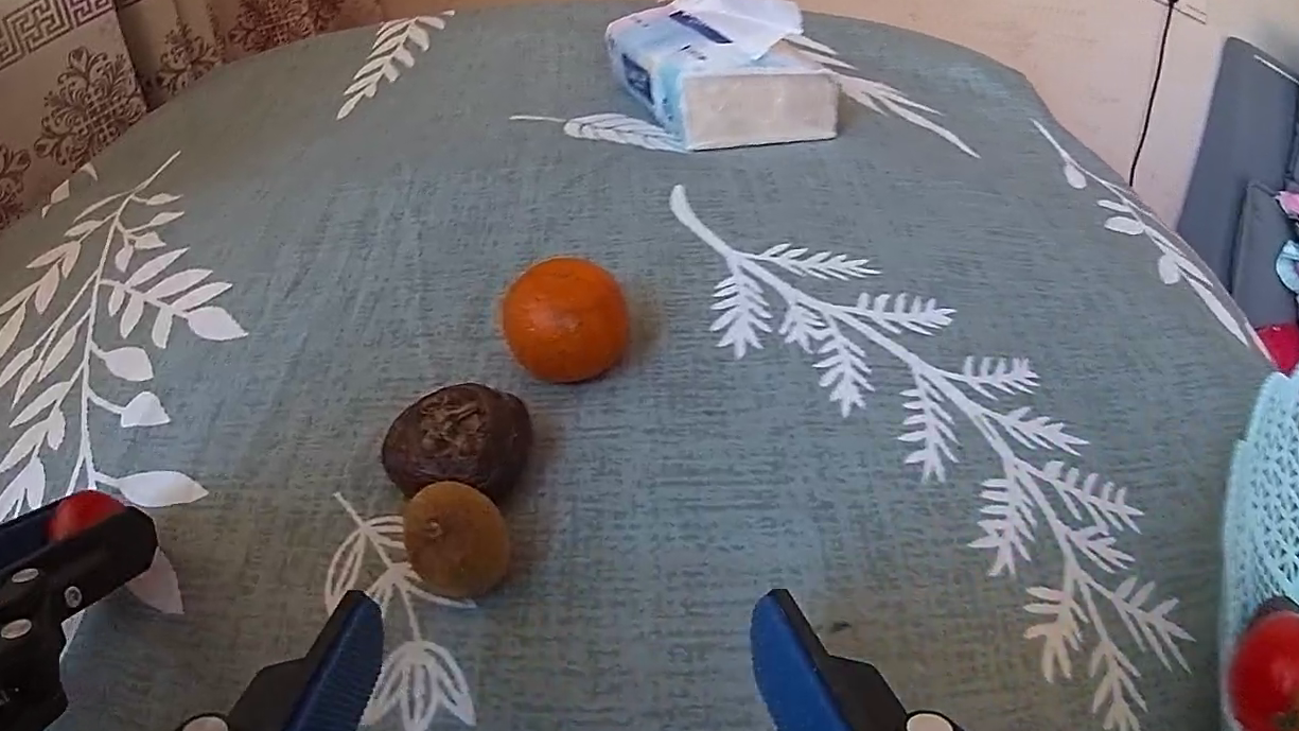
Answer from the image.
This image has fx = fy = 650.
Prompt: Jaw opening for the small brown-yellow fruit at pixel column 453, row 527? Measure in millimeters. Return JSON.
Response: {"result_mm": 24}

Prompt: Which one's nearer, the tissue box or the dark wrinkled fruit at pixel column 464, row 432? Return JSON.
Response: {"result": "dark wrinkled fruit"}

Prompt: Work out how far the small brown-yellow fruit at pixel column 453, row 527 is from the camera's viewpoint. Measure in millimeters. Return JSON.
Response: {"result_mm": 147}

